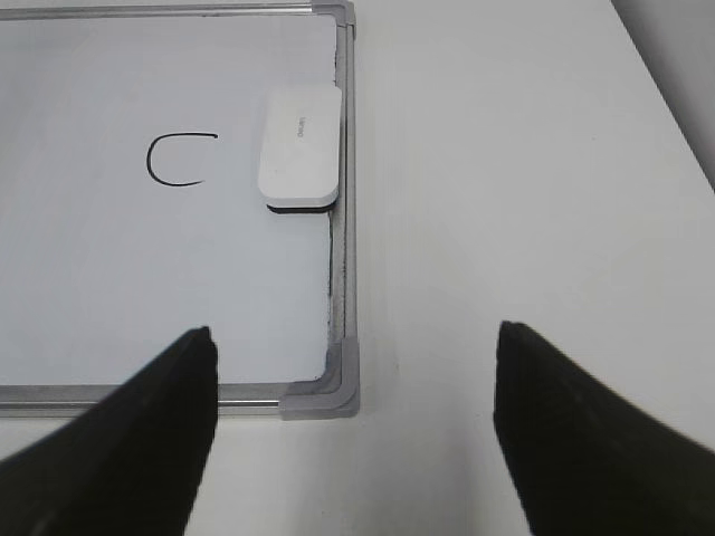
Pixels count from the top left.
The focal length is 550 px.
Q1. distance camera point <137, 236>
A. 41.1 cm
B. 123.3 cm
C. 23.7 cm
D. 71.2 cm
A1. A. 41.1 cm

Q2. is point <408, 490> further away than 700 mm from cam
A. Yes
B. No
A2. B. No

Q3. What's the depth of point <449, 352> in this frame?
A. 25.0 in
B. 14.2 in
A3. B. 14.2 in

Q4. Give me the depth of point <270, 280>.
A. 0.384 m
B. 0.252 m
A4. A. 0.384 m

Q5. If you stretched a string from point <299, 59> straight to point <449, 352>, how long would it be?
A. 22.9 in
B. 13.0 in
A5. B. 13.0 in

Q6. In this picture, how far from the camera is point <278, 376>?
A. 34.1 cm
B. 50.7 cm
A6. A. 34.1 cm

